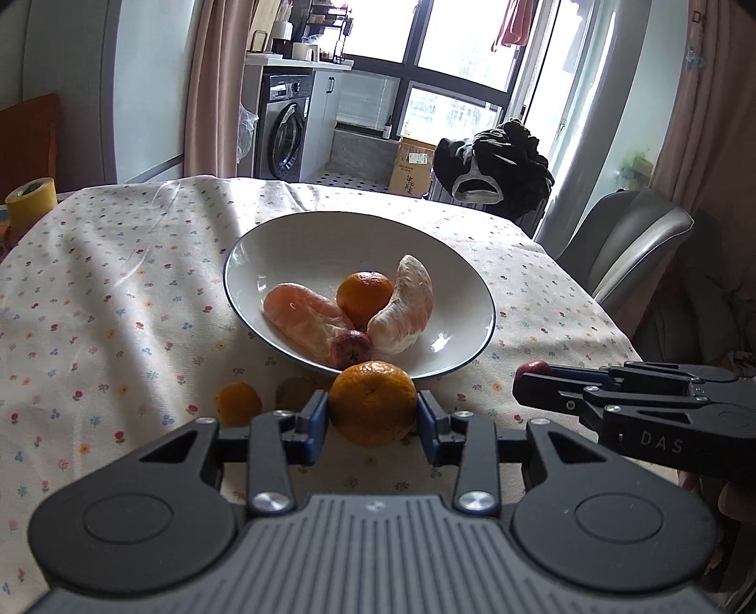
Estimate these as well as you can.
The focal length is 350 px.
<question>If you stretched a string from the white bowl seen at [265, 246] straight to the floral tablecloth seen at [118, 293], how long would it be? Round it. Say it as you would aloud.</question>
<answer>thirteen centimetres</answer>
<question>Can I get the width of the large mandarin seen at [372, 403]? Round it. Say it as you would aloud.</question>
<answer>three centimetres</answer>
<question>In the actual world, the small mandarin seen at [365, 295] is how far from the smaller orange fruit seen at [239, 403]? Round it. Say it as you would aloud.</question>
<answer>eleven centimetres</answer>
